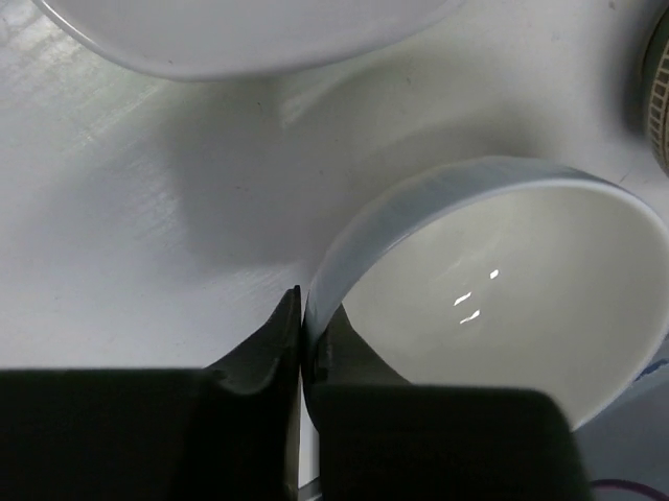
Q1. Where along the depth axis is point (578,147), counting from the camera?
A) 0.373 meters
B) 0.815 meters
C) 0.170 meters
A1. C

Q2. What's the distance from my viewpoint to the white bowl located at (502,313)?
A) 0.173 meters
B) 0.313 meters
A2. A

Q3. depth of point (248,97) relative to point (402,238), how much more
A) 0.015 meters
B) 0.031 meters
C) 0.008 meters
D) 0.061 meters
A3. B

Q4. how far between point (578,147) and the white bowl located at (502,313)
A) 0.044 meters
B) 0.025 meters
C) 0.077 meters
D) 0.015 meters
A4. C

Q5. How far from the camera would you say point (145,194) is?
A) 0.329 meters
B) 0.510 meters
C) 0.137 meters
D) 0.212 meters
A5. C

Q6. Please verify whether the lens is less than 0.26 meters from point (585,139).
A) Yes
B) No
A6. A

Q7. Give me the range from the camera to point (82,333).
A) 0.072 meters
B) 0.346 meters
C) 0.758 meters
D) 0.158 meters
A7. D

